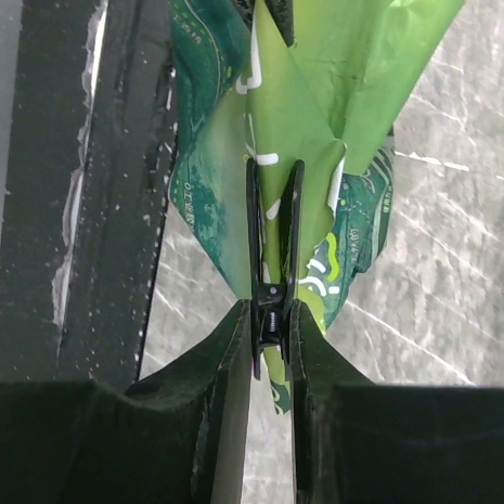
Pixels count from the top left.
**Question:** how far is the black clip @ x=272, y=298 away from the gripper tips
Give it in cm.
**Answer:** 0.7

